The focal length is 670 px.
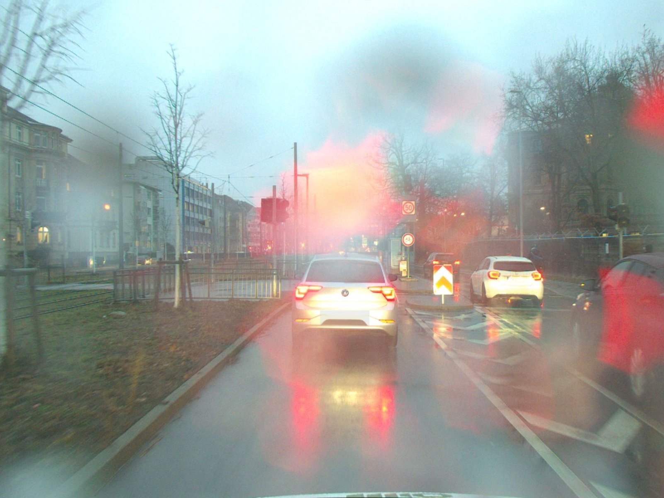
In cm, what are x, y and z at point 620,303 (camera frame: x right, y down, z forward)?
(329, 59, 750)

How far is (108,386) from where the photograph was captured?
7.26 metres

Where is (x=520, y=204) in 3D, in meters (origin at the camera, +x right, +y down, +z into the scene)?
(5.07, -1.14, 17.81)

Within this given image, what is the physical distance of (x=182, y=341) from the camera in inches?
421

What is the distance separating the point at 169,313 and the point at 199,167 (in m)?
3.56

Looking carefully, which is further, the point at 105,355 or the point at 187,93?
the point at 187,93

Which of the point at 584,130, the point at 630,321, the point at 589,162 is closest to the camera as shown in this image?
the point at 630,321

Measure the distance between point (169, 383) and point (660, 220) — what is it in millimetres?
5175

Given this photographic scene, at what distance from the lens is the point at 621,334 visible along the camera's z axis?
7.36 metres

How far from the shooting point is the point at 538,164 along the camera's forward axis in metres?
17.8

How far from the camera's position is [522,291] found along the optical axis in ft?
63.0

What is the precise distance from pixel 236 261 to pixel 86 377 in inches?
1044

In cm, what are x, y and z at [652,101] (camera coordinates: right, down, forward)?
(2276, -1002, 4651)

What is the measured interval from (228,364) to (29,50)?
13.8 feet

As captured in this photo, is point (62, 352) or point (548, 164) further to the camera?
point (548, 164)

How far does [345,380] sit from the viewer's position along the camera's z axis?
32.1 feet

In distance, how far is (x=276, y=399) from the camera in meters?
9.84

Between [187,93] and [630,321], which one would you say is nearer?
[630,321]

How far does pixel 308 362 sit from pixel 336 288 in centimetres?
110

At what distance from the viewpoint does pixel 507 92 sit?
17.5 metres

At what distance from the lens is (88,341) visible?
11.4 metres

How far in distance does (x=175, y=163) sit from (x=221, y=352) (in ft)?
27.9

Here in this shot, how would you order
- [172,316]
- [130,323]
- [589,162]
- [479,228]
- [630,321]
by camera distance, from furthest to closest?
[589,162], [479,228], [172,316], [130,323], [630,321]
